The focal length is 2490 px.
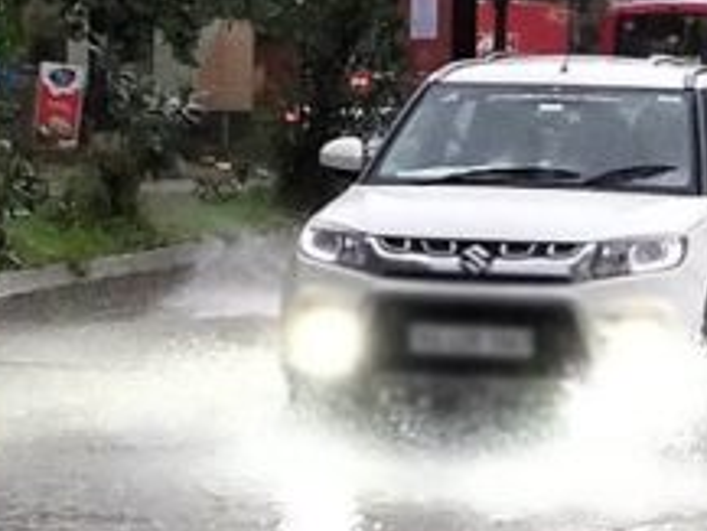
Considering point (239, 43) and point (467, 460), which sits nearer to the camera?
point (467, 460)

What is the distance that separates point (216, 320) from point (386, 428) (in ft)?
19.1

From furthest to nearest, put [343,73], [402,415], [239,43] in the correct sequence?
[239,43] → [343,73] → [402,415]

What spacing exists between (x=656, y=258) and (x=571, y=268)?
0.45 m

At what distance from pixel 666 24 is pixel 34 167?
76.1ft

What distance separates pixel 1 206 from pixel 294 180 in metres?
8.07

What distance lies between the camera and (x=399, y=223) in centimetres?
1053

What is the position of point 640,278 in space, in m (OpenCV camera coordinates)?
(1.19, 0.05, 10.35)

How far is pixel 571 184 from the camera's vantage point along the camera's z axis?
1131cm

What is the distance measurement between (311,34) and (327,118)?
0.88 metres

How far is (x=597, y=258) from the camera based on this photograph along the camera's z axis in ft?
33.9

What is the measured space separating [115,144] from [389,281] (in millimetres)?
12150

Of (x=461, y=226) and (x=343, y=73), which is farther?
(x=343, y=73)

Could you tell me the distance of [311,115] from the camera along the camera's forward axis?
1020 inches

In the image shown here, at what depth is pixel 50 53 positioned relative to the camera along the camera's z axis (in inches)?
1268

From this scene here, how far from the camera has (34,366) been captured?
13664 millimetres

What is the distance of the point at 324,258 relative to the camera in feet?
34.7

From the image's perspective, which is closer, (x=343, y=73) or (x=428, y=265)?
(x=428, y=265)

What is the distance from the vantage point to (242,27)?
4072 centimetres

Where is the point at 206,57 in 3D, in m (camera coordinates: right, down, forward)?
(-2.68, -3.81, 46.13)

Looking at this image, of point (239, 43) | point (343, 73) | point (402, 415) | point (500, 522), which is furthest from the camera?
point (239, 43)

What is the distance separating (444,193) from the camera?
11.0 meters

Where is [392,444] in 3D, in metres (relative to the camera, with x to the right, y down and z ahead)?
(0.16, 0.76, 10.51)
